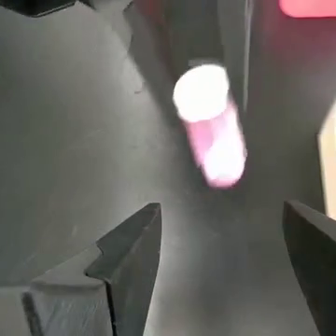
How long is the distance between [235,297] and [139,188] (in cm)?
12.8

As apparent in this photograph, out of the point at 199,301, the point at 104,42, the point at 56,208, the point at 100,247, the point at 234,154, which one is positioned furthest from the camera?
the point at 104,42

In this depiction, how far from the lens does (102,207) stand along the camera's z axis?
0.29m

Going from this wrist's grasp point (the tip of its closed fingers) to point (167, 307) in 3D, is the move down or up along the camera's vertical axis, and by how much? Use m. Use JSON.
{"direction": "down", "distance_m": 0.098}

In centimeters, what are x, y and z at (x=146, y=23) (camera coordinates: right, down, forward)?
(-0.8, -5.8, 12.1)

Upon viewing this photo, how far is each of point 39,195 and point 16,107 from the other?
4.17 inches

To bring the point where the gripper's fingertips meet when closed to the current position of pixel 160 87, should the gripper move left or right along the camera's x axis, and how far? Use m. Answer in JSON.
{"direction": "left", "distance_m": 0.025}

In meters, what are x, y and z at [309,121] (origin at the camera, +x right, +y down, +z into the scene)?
(0.142, -0.046, 0.291)

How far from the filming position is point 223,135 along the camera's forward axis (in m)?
0.13

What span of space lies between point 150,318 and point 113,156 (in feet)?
0.49

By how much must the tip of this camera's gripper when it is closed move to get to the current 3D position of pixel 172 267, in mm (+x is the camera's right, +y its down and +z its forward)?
(-17, 68, 155)

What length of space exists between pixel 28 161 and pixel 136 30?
23.5 cm

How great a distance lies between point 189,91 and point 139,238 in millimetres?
67

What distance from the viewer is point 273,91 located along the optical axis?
30.7 cm

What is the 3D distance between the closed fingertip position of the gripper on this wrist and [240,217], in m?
0.17

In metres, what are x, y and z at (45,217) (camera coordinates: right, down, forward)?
(-0.112, 0.045, 0.293)

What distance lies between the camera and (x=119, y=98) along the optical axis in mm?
327

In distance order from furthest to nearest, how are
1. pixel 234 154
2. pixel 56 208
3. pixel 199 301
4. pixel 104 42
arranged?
pixel 104 42, pixel 56 208, pixel 199 301, pixel 234 154

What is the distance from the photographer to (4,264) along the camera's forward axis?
284mm

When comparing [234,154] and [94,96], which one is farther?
[94,96]

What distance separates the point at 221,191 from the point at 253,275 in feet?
0.26

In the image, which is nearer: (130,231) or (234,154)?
(130,231)

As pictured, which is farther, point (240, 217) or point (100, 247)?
point (240, 217)

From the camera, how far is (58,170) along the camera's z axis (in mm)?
308

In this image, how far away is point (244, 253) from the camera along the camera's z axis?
0.848ft

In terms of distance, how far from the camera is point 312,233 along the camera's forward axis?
3.17 inches

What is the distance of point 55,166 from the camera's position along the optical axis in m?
0.31
